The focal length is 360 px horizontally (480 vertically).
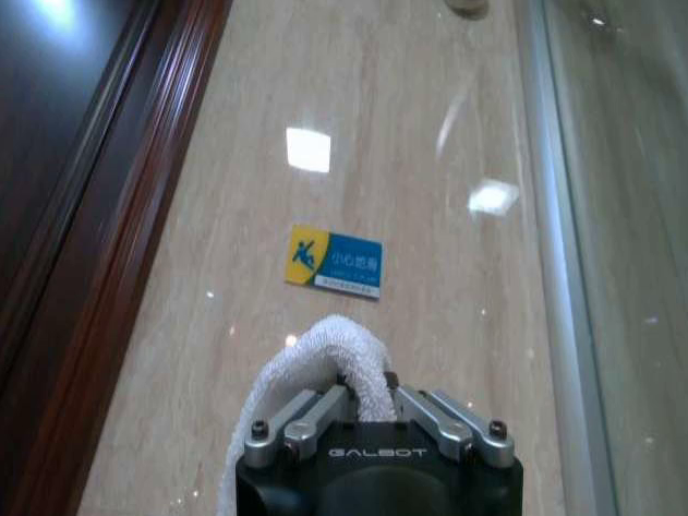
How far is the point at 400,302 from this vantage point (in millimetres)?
431

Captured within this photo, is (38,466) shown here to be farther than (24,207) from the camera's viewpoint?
No

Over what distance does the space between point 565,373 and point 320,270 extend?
1.014 feet

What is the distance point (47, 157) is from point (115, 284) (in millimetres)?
319

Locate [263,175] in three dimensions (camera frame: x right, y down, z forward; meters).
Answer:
(-0.106, -0.083, 0.471)

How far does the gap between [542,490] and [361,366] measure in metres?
0.324

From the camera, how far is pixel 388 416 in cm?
16.6

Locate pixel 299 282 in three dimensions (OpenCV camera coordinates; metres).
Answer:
(-0.053, 0.021, 0.426)

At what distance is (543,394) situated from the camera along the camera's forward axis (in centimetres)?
40.8

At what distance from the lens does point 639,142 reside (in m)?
0.523

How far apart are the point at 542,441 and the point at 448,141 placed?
0.318 metres

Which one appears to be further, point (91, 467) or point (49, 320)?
point (49, 320)

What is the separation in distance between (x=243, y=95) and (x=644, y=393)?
0.585 meters

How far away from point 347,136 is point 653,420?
453mm

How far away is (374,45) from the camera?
561mm

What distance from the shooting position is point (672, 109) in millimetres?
549

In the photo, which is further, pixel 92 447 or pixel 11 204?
pixel 11 204

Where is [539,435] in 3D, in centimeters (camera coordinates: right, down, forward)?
(22.2, 15.1, 39.2)

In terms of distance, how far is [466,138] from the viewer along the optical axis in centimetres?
52.1

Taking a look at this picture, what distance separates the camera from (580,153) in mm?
508

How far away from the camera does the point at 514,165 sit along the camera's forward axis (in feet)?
1.685
